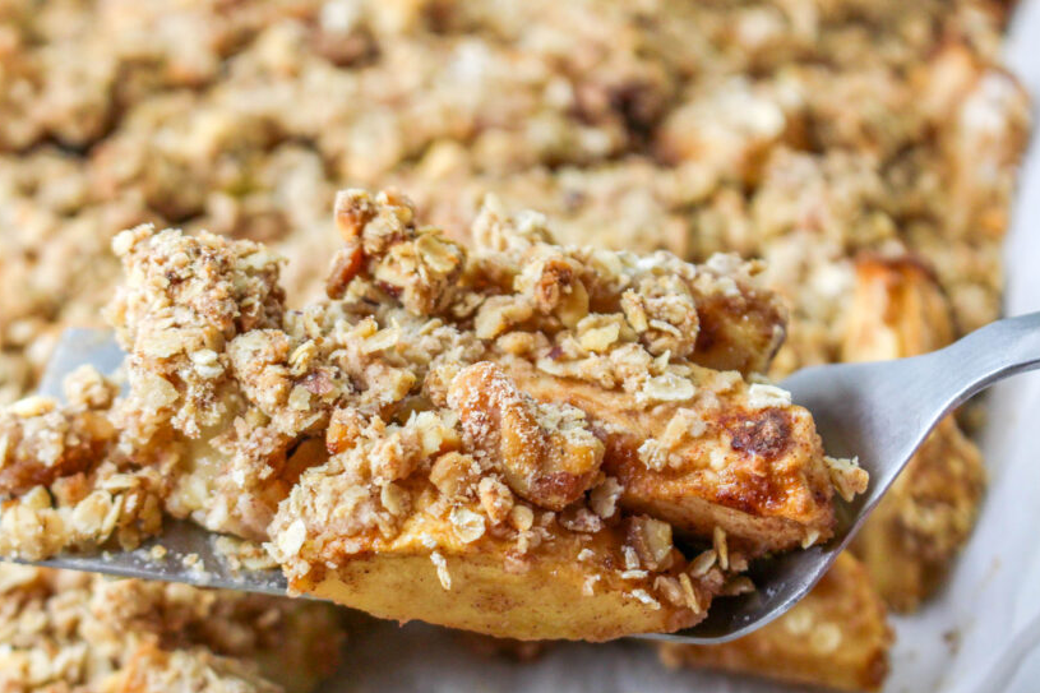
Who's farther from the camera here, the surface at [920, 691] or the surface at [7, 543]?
surface at [920, 691]

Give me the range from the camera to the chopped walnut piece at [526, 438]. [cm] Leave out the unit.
20.1

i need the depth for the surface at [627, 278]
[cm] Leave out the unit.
22.4

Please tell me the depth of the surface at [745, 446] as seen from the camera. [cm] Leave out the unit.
20.8

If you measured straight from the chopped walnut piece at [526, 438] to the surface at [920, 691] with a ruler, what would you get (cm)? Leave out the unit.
10.3

